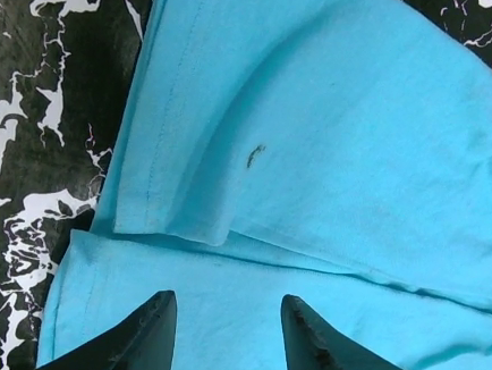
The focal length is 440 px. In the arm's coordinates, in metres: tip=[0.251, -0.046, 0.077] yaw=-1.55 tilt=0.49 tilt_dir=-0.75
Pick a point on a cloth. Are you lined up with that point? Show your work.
Cloth: pixel (316, 148)
Spot straight below the gripper: (185, 229)
Error right in the picture ≈ 0.067 m
Error up in the picture ≈ 0.028 m
Picture right, in the arm's axes = (cos(yaw), sin(yaw)) = (cos(-1.55), sin(-1.55)) = (0.021, -1.000)
Picture up, in the arm's axes = (-sin(yaw), cos(yaw)) = (1.000, 0.021)
Move = error right · picture right + error up · picture up = 0.067 · (0.021, -1.000) + 0.028 · (1.000, 0.021) = (0.029, -0.066) m
Target = tip + move = (0.251, -0.046) + (0.029, -0.066) = (0.280, -0.112) m
Distance to move = √(0.029² + (-0.066)²) = 0.072 m
Lined up (within 0.02 m)? 0.072 ≥ 0.02, so no
